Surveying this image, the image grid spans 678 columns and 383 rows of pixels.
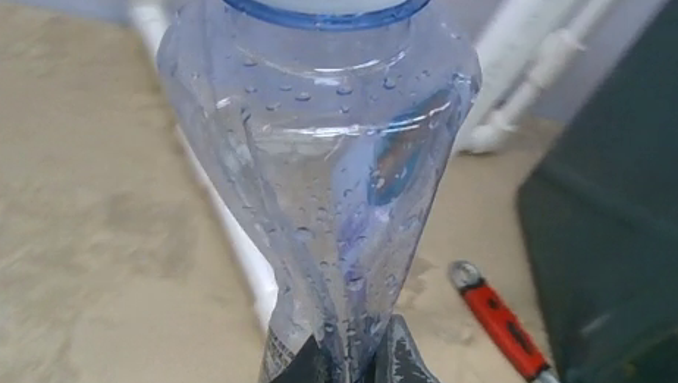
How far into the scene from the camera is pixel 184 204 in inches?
21.54

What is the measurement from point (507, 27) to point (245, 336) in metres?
0.402

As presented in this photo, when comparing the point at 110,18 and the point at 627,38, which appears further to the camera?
the point at 627,38

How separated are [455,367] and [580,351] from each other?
118 mm

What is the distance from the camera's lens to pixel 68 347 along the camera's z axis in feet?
1.427

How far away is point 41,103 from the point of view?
1.826 ft

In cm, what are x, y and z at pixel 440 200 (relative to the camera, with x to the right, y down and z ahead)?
(11.2, 1.0, 68.1)

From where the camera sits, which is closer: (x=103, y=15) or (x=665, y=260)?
(x=665, y=260)

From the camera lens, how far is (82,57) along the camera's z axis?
1.995ft

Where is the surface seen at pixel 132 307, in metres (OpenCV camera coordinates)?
(-0.148, 0.085, 0.471)

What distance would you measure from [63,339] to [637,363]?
452 millimetres

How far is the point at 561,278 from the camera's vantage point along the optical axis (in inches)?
23.86

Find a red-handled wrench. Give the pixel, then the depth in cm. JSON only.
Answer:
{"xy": [508, 327], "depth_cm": 58.5}

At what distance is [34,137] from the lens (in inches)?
20.96

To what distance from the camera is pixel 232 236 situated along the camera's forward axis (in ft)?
1.717

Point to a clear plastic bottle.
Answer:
[332, 159]

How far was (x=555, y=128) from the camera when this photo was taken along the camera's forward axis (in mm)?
881

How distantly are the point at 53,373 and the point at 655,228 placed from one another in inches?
17.97

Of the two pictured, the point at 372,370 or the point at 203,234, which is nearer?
the point at 372,370
